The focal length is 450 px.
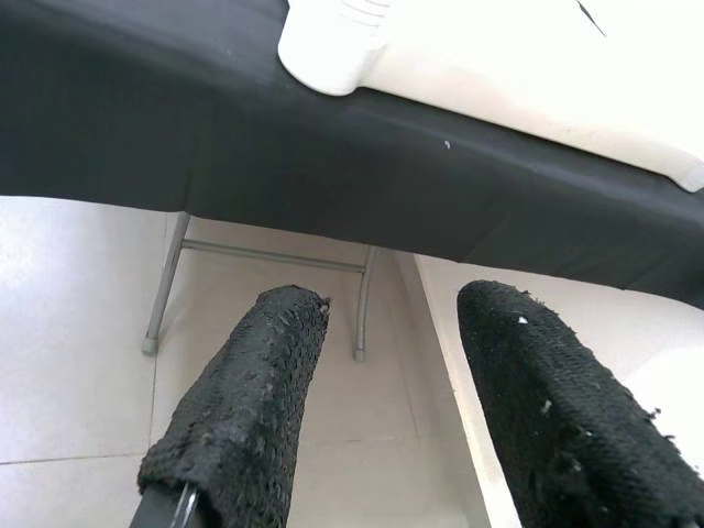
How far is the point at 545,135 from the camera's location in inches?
14.66

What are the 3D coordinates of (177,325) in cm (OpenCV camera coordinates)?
(-35.4, 12.2, 88.5)

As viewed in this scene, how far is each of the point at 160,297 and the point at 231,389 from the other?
0.877m

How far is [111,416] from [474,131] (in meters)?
0.745

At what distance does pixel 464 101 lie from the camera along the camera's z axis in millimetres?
316

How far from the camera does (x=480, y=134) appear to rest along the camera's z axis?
31.9 centimetres

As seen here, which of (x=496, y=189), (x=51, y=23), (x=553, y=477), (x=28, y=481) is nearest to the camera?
(x=553, y=477)

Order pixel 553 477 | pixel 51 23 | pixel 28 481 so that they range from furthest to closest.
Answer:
pixel 28 481 > pixel 51 23 > pixel 553 477

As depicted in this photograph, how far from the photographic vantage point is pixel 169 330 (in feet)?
2.863

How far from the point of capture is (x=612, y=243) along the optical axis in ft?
1.387

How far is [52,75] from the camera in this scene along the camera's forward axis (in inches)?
8.39

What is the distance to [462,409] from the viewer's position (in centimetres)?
95.4

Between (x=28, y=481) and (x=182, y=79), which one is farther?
(x=28, y=481)

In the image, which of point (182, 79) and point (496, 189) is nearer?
point (182, 79)

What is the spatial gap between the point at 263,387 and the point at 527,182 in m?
0.320

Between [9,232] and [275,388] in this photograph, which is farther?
[9,232]

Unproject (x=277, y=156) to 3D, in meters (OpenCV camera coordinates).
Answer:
(-0.047, -0.063, 0.268)

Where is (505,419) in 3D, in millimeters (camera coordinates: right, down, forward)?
(24, 26, 74)

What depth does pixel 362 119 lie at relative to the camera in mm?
265

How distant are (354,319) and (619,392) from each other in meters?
1.068

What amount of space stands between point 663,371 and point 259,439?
2.468ft

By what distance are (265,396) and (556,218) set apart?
0.364 m

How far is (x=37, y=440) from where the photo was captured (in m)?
0.686
